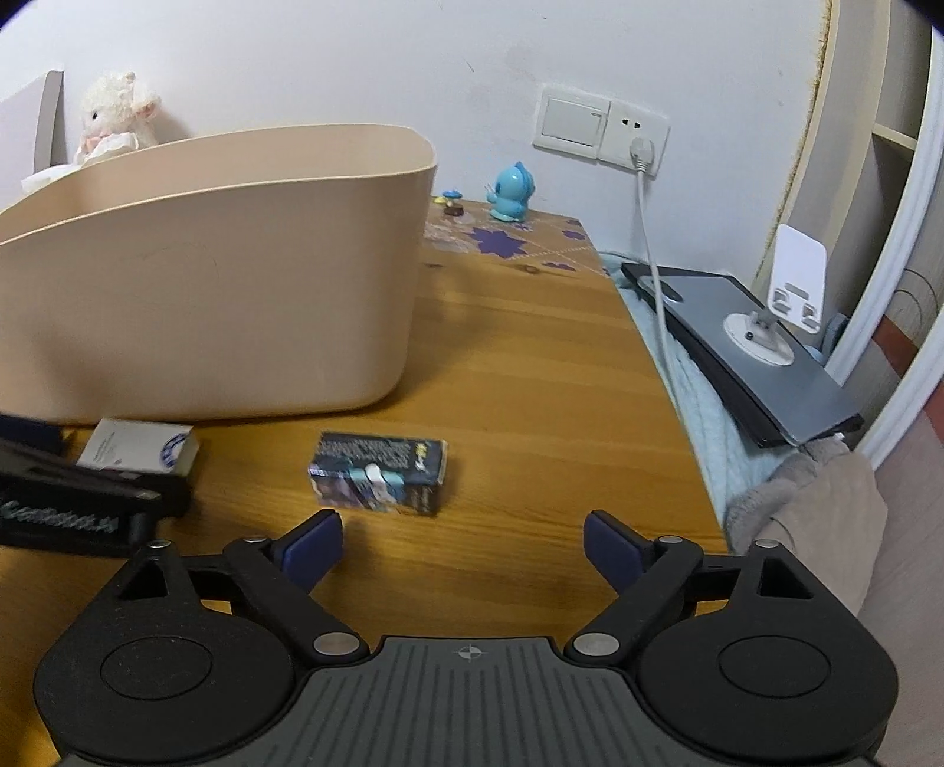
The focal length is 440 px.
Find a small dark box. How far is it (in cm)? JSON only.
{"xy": [355, 469], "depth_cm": 15.3}
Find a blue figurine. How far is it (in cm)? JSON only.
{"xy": [513, 193], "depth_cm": 43.1}
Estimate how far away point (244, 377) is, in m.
0.17
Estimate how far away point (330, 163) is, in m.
0.26
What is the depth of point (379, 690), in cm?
4.8
